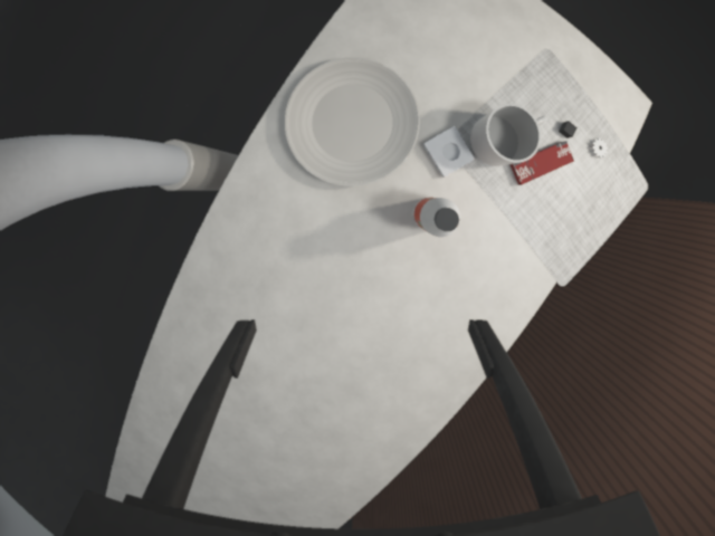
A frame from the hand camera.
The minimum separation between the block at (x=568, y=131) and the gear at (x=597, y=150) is 5 centimetres.
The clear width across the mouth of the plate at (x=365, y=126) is 21 centimetres.
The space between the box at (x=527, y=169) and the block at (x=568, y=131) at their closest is 1 centimetre.
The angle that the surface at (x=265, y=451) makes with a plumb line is 90°.
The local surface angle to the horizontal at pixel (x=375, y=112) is 0°.
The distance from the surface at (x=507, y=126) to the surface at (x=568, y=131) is 11 centimetres.
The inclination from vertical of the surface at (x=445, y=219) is 90°.
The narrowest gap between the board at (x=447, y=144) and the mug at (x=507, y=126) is 1 centimetre.
